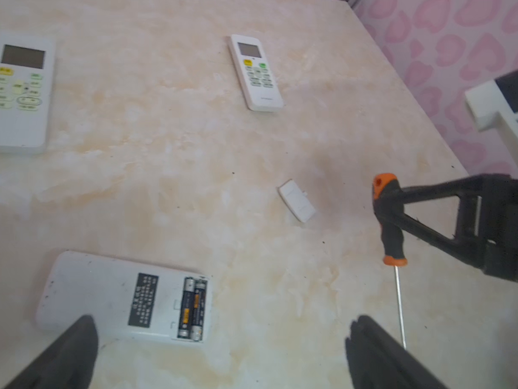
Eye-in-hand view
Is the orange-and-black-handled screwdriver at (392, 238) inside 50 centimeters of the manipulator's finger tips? Yes.
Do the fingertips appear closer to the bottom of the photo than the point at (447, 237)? Yes.
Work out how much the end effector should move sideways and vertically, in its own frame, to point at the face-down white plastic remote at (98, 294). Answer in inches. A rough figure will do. You'd move 4 inches left and 4 inches down.
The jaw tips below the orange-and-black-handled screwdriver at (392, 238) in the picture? Yes.
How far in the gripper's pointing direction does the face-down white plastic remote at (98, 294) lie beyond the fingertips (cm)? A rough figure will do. 10 centimeters more.
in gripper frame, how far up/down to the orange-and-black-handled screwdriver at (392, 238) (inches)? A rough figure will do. The gripper should go 3 inches down.
